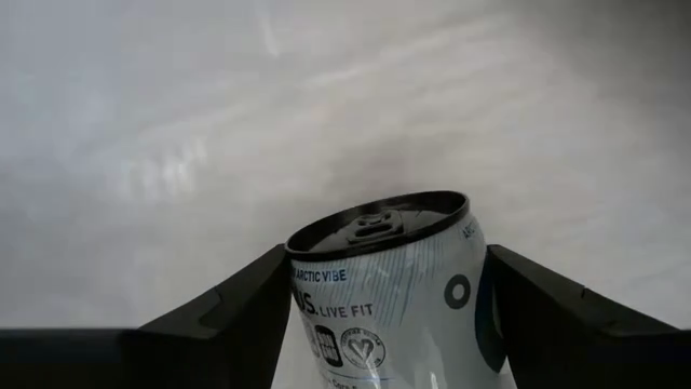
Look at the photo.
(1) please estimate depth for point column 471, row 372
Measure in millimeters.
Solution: Close to 81 millimeters.
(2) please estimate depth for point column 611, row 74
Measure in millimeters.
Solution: Close to 139 millimeters.
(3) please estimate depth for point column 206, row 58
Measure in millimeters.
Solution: Close to 146 millimeters.
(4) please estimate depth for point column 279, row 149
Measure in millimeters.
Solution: Close to 148 millimeters.
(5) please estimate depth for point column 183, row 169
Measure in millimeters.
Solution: Close to 150 millimeters.
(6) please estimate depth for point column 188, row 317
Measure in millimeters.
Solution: Close to 62 millimeters.
